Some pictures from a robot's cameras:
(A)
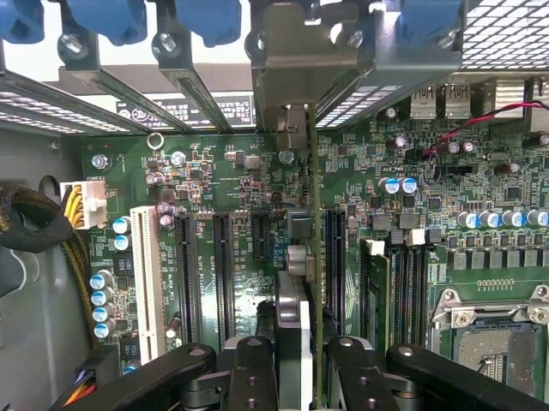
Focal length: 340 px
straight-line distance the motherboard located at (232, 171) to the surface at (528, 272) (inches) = 7.1
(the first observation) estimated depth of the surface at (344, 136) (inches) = 7.2
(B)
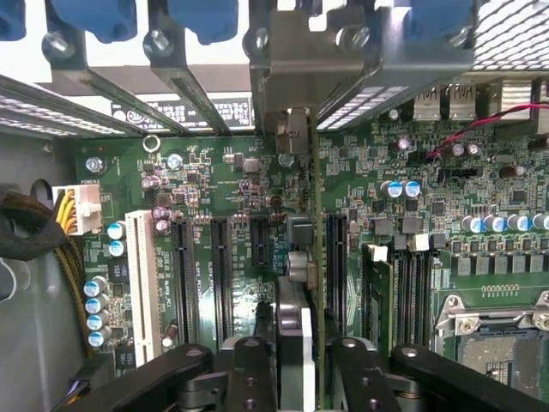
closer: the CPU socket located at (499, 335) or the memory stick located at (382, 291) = memory stick
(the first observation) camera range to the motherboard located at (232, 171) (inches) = 7.2
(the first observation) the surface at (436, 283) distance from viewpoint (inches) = 7.6
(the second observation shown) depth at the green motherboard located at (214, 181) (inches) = 7.0
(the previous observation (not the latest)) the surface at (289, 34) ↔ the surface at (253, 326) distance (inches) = 6.2
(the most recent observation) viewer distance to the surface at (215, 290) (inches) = 7.2
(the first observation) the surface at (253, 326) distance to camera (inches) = 7.5
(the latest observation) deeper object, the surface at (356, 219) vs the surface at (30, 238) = surface at (356, 219)
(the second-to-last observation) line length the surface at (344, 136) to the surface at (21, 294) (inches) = 6.7
